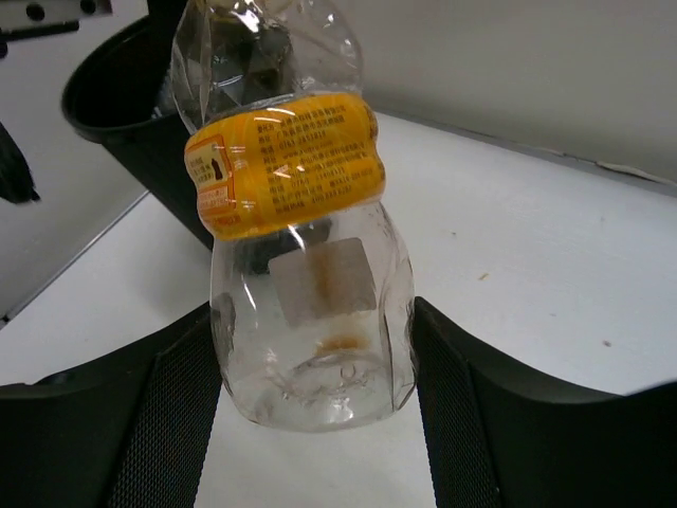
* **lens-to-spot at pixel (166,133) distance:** 13.1 inches.
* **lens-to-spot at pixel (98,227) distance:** 30.7 inches.
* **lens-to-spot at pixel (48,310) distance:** 24.9 inches.
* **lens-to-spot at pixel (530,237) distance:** 19.8 inches.
